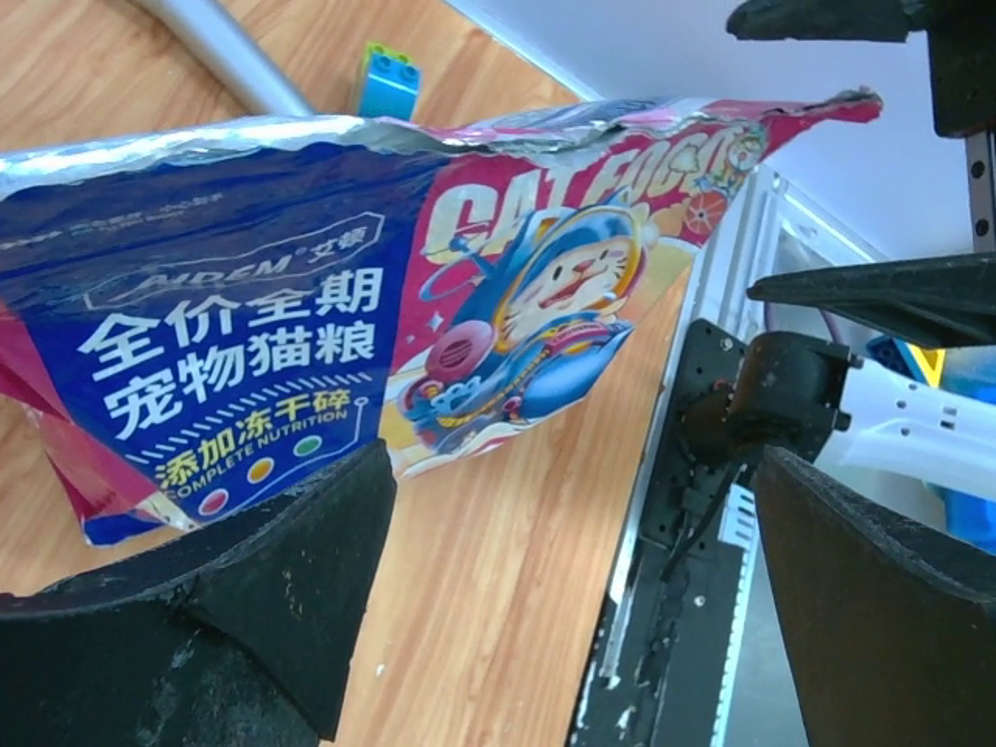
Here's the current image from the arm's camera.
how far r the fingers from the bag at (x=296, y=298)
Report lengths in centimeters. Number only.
10.8

